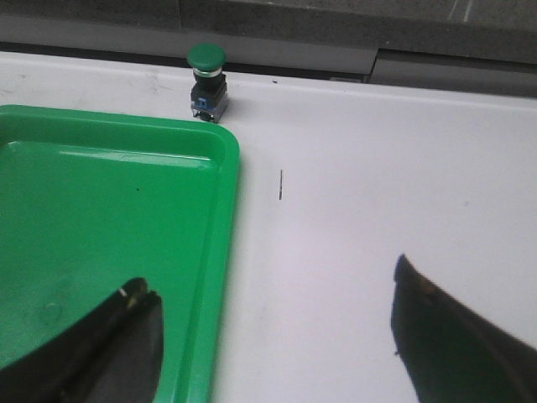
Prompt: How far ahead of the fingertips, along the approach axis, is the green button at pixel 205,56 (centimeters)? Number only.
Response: 32.6

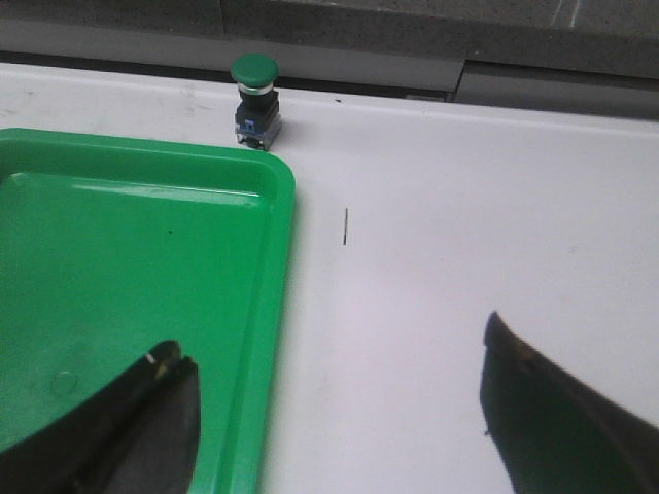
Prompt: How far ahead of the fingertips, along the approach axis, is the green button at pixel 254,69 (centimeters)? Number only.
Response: 32.6

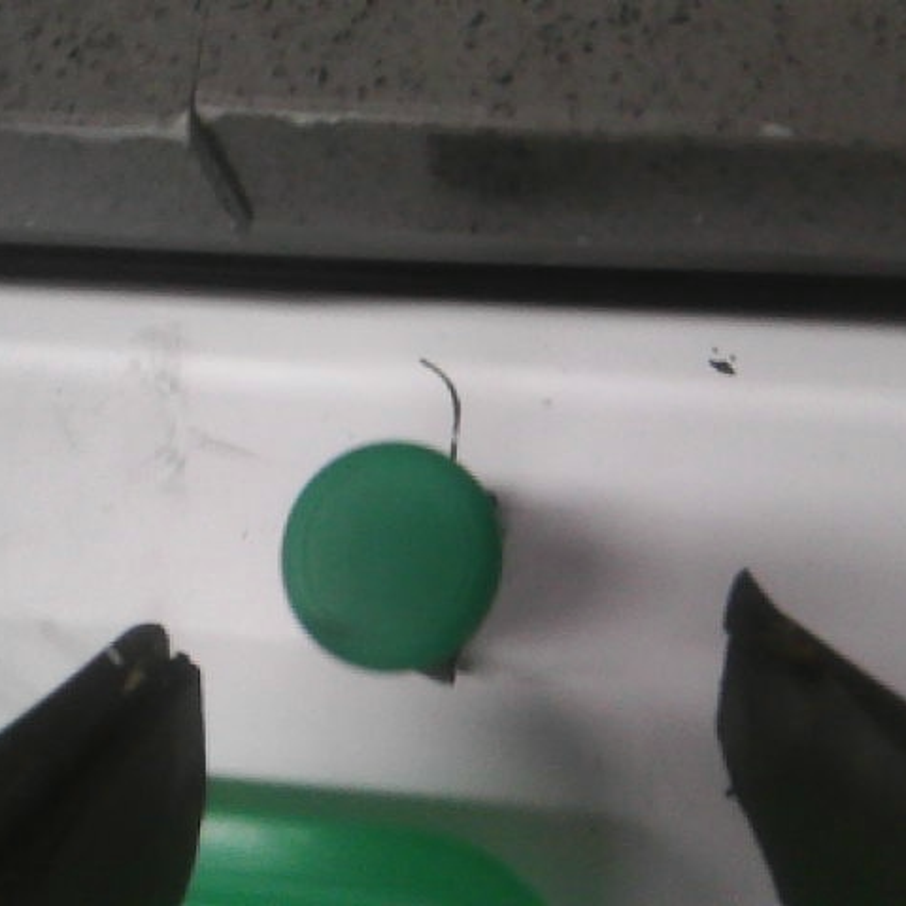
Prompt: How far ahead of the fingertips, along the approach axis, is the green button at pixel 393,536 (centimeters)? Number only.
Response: 4.2

